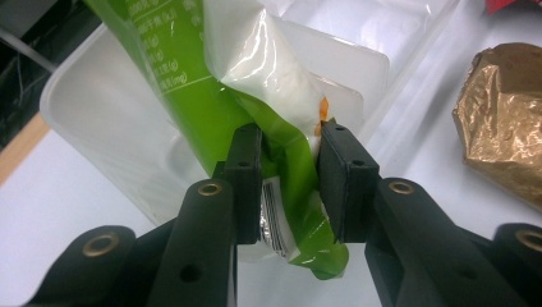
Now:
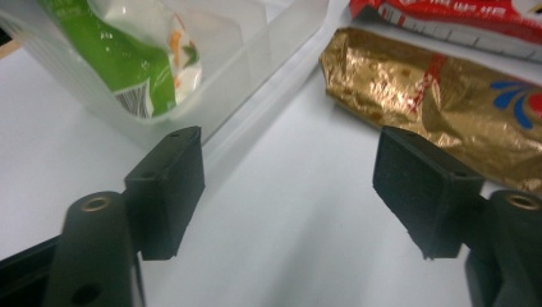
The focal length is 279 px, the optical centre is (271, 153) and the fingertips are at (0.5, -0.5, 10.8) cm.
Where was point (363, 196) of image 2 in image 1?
out of view
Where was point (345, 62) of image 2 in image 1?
[494, 117]
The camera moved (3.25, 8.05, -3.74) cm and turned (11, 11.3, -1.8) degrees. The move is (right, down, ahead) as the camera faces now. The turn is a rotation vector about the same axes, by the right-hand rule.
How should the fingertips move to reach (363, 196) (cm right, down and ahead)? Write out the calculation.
Same point in image 1: out of view, so can't triangulate
Depth ≈ 17.2 cm
Right of the camera = (x - centre x) × depth / focal length = (363 - 271) × 17.2 / 279 = 5.7 cm
Down from the camera = (y - centre y) × depth / focal length = (196 - 153) × 17.2 / 279 = 2.7 cm
Offset = (right, down, depth) - fingertips = (5.7, 2.7, 17.2) - (0.5, -0.5, 10.8) = (5.2, 3.2, 6.4) cm
Between the fingers? no
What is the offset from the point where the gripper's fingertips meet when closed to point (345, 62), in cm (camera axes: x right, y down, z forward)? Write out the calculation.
Same point in image 1: (494, 117)
Lens distortion: small
Corrected for the turn = (494, 117) rotated by (-11, -11.3, 1.8) degrees = (415, 177)
Shift in y = 177 - 62 = 115 px
Pixels from centre = 177 - 153 = 24 px
Depth = (focal length × move down - pixels from centre × move ahead) / shift = (279 × 8.05 - 24 × (-3.74)) / 115 = (2245.95 - (-89.76)) / 115 = 2335.71 / 115 = 20.3 cm
Right of the camera = (x - centre x) × depth / focal length = (345 - 271) × 20.3 / 279 = 5.4 cm
Down from the camera = (y - centre y) × depth / focal length = (62 - 153) × 20.3 / 279 = -6.6 cm
Offset = (right, down, depth) - fingertips = (5.4, -6.6, 20.3) - (0.5, -0.5, 10.8) = (4.9, -6.1, 9.5) cm
Between the fingers? no
